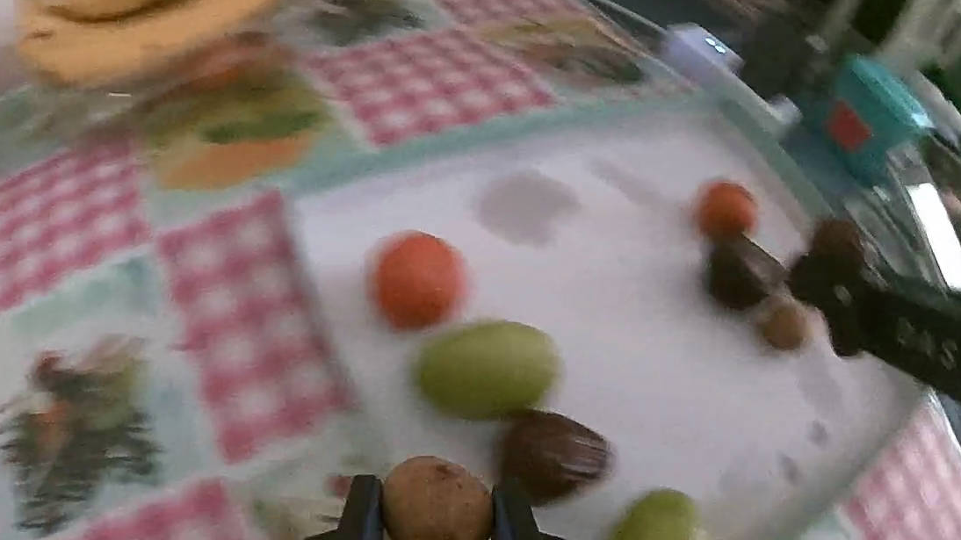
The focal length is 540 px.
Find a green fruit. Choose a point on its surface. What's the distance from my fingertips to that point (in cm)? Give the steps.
Where the fingertips would meet: pixel (429, 489), depth ≈ 13.1 cm
Green fruit: pixel (476, 371), depth ≈ 18.5 cm
Ahead = object depth − fingertip depth = 18.5 − 13.1 = 5.4 cm
Right of the fingertips ≈ 1.6 cm
Down from the fingertips ≈ -2.7 cm
Straight-line distance = √(ahead² + right² + down²) = √(5.4² + 1.6² + (-2.7)²) = 6.2 cm
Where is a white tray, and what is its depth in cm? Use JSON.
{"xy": [594, 249], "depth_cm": 25.3}
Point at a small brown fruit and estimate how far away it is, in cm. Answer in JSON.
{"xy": [437, 510], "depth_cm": 11.0}
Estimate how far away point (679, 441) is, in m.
0.214
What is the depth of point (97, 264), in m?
0.230
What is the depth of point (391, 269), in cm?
20.3
